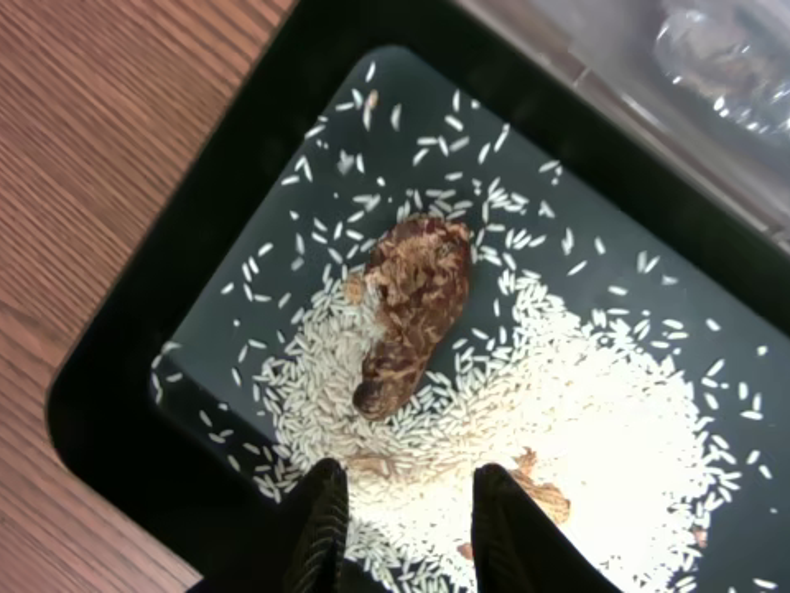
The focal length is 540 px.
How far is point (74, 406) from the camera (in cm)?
17.5
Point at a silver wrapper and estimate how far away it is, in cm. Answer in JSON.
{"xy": [718, 56], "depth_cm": 14.8}
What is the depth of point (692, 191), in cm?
14.3
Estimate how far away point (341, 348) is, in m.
0.20
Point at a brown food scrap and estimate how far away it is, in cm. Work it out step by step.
Position in the image: (418, 257)
Edge pixels: (405, 402), (423, 215)
Span in the image = sqrt((423 - 405)**2 + (402 - 215)**2) = 188 px
True span ~ 6.0 cm
Distance from the camera = focal length * true span / span in the image = 540 * 6.0 / 188 = 17.2 cm
